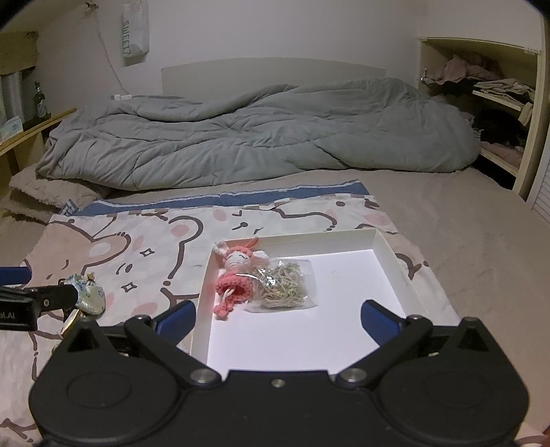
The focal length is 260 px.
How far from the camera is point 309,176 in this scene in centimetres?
78.8

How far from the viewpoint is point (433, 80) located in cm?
99.0

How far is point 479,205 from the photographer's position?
2.121ft

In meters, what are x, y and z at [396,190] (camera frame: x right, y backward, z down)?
(0.354, -0.717, -0.148)

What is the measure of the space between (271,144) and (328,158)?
194 mm

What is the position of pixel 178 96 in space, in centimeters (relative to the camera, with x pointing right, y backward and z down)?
(-50.6, -104.8, -70.6)

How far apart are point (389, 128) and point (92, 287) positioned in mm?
1067

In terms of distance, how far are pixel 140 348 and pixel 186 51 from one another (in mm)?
1339

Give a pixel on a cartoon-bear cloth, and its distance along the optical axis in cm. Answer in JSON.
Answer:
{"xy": [137, 247], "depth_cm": 51.0}

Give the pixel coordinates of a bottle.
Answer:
(38, 98)

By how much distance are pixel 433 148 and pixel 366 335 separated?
32.72 inches

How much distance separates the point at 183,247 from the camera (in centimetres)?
51.3

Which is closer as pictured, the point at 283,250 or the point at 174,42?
the point at 283,250

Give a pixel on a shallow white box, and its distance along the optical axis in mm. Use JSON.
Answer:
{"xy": [392, 254], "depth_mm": 413}

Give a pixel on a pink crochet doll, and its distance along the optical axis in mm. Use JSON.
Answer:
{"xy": [237, 271], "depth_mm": 402}

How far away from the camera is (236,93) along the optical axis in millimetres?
1003

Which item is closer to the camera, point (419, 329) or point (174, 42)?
point (419, 329)

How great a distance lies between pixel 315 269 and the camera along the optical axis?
1.491 ft

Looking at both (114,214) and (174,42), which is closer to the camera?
(114,214)

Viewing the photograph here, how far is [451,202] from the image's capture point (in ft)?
2.18

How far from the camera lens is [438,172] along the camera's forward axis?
0.83m
